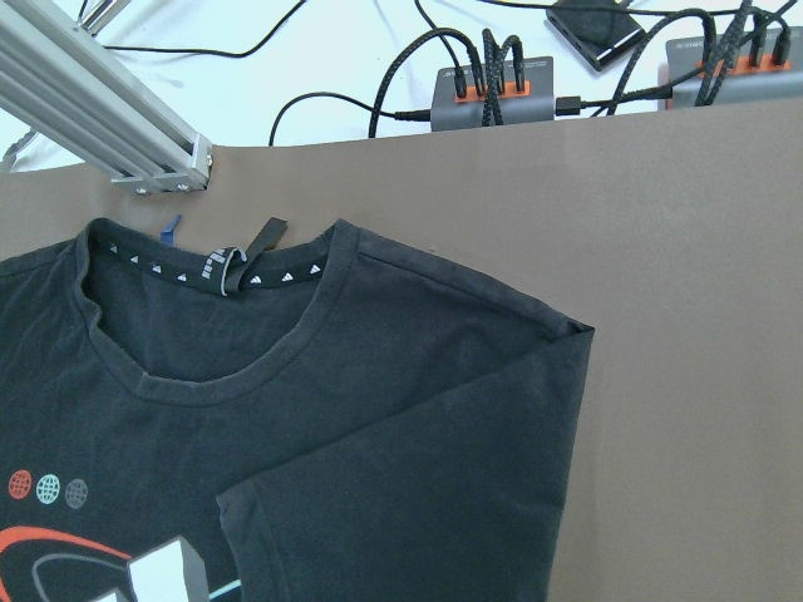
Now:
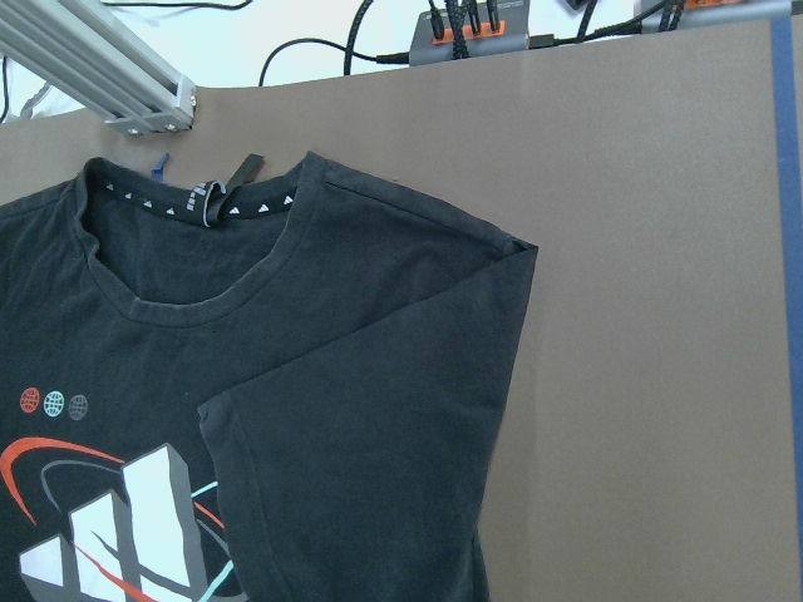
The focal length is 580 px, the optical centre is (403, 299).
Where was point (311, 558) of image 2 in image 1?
out of view
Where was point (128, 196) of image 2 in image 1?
[135, 260]
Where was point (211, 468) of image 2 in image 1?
[232, 566]
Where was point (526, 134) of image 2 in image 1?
[572, 207]
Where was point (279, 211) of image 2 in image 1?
[304, 280]
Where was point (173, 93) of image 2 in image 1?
[189, 153]
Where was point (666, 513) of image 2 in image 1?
out of view
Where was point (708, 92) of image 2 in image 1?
[762, 169]
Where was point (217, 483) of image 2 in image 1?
[240, 583]
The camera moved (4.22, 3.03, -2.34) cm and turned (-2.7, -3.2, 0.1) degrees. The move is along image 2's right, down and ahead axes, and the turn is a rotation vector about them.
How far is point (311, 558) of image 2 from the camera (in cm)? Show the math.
In image 1: out of view, so can't triangulate
Estimated depth ≈ 32.4 cm
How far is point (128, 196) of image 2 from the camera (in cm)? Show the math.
In image 1: (135, 260)
Lens distortion: small
With the camera's turn undone = (135, 260) rotated by (2.7, 3.2, -0.1) degrees = (172, 234)
Parallax in x = 172 − 128 = 44 px
Pixels from centre = 172 − 403 = -231 px
Depth = (focal length × move right − pixels from centre × move ahead) ÷ parallax = (580 × 4.22 − (-231) × (-2.34)) ÷ 44 = (2447.6 − 540.54) ÷ 44 = 1907.06 ÷ 44 = 43.3 cm
